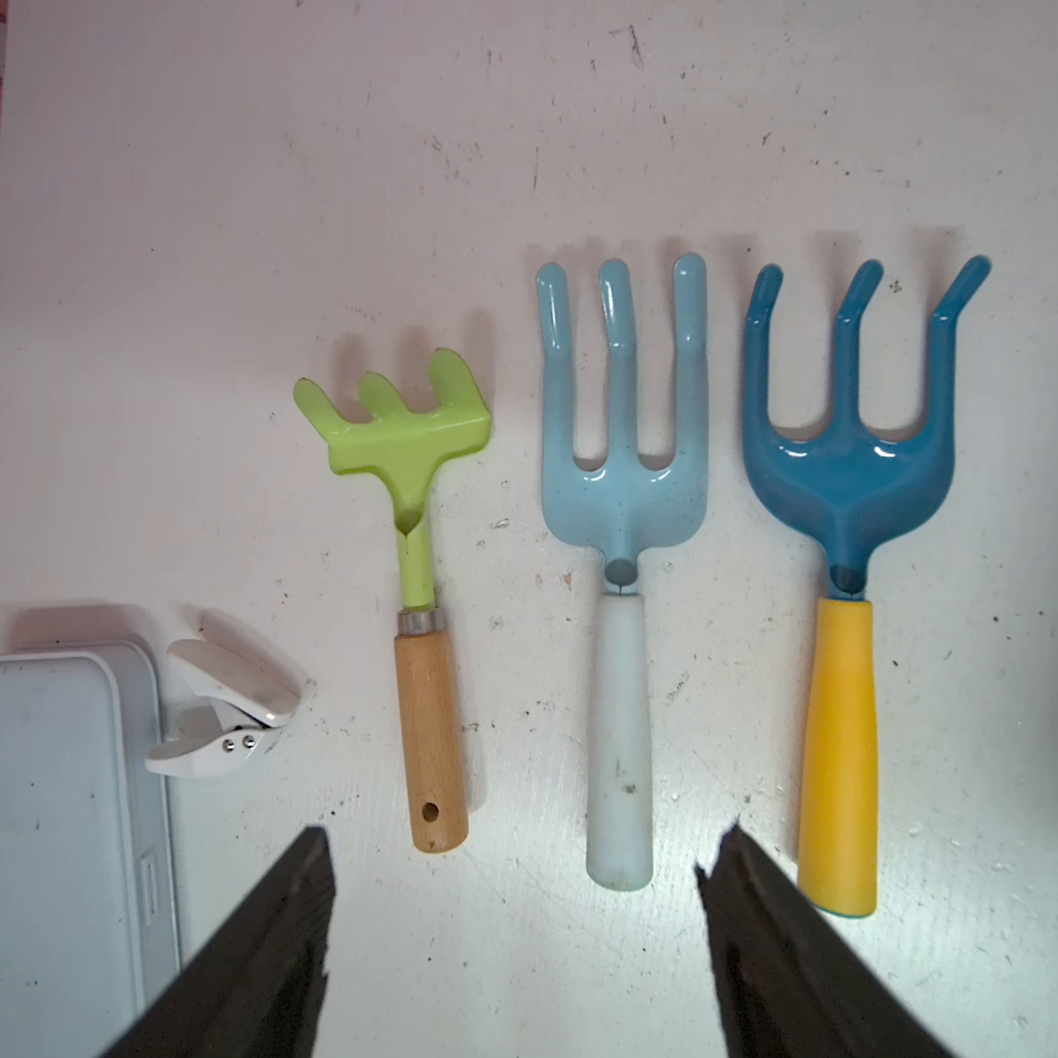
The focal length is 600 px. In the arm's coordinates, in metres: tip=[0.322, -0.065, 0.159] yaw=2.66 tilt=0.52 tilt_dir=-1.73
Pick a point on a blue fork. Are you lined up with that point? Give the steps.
Blue fork: at (619, 506)
Where the gripper would land: (583, 668)
Error right in the image ≈ 0.015 m
Error up in the image ≈ 0.061 m
Image right, in the arm's axes = (cos(yaw), sin(yaw)) = (cos(2.66), sin(2.66)) = (-0.886, 0.463)
Image up, in the arm's axes = (-sin(yaw), cos(yaw)) = (-0.463, -0.886)
Move = error right × image right + error up × image up = 0.015 × (-0.886, 0.463) + 0.061 × (-0.463, -0.886) = (-0.042, -0.047) m
New position = tip + move = (0.322, -0.065) + (-0.042, -0.047) = (0.280, -0.112) m
Distance to move = √((-0.042)² + (-0.047)²) = 0.063 m
Lined up (within 0.02 m)? 0.063 ≥ 0.02, so no
